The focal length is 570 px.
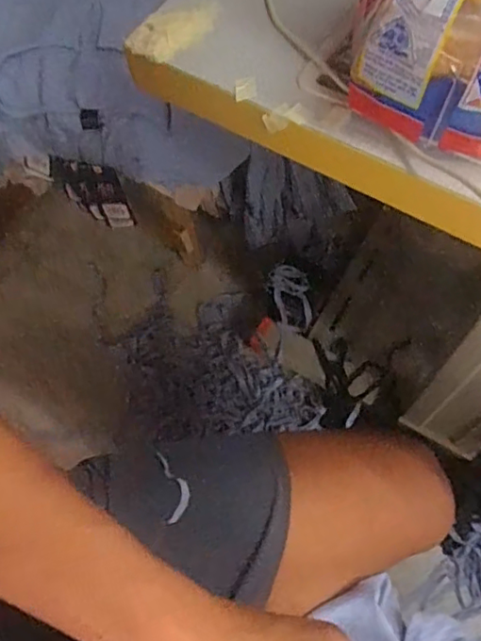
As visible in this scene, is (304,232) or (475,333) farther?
(304,232)

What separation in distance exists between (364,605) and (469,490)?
1.626 feet

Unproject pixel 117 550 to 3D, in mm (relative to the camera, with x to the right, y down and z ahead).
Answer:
(-58, 108, 284)

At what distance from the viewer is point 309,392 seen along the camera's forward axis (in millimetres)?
990

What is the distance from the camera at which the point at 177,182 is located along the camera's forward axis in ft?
2.342

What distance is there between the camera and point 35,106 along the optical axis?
2.098 ft

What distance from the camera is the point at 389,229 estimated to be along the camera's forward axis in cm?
101.8

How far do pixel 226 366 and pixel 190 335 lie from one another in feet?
0.311

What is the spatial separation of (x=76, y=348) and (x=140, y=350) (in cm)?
11.5

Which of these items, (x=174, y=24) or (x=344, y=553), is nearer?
(x=174, y=24)

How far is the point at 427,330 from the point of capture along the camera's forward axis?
39.11 inches

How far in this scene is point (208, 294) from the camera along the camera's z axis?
1.092m

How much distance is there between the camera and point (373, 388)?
94.6 centimetres

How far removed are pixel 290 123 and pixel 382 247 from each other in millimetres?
737

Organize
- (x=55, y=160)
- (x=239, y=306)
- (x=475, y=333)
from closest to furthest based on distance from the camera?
1. (x=475, y=333)
2. (x=55, y=160)
3. (x=239, y=306)

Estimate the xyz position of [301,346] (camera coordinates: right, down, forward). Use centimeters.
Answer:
(10.6, 4.3, 98.8)

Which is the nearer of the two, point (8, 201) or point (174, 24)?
point (174, 24)

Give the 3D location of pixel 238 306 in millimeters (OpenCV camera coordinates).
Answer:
(-3, -28, 1073)

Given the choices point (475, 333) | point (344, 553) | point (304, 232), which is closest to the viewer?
point (344, 553)

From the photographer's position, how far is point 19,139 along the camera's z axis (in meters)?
0.684

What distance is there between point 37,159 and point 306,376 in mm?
547

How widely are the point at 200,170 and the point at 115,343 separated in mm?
459

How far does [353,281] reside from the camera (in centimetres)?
102.3
